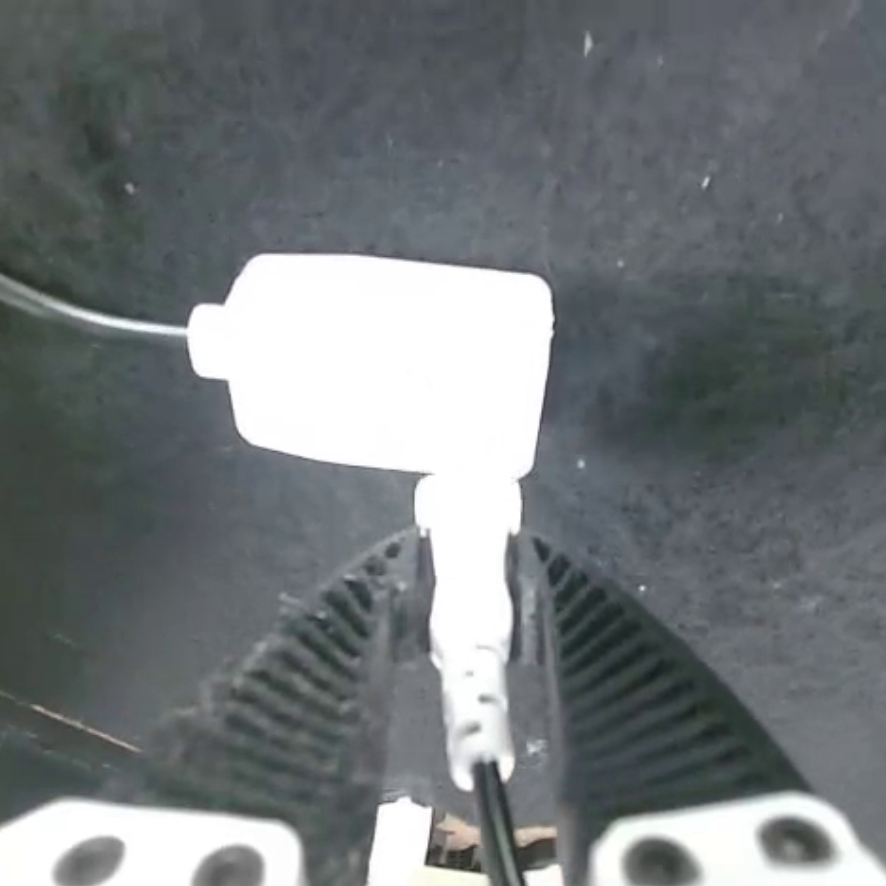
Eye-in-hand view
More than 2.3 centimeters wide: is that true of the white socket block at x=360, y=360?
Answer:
yes
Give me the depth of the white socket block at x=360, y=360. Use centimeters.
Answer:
13.1 centimeters
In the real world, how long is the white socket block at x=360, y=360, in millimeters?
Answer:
57 millimeters
